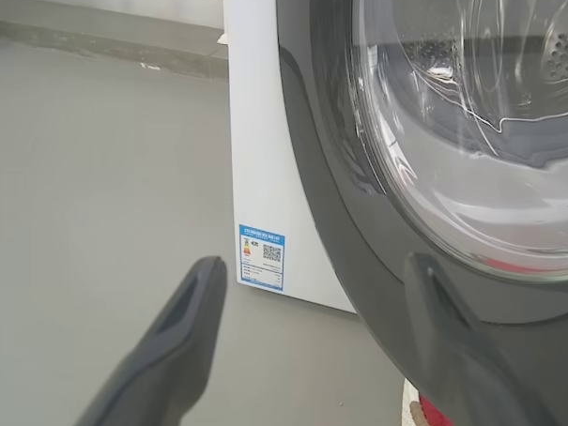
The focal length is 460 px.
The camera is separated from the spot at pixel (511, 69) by 44.1 centimeters.
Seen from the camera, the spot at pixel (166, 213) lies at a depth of 83.5 centimeters.
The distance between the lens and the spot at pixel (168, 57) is 126.8 centimeters.
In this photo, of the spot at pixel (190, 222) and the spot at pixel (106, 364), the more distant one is the spot at pixel (190, 222).
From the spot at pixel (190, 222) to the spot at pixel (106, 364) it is 28.0 centimeters.
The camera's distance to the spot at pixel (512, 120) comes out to 46.0 centimeters.
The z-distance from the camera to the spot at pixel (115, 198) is 86.4 centimeters.
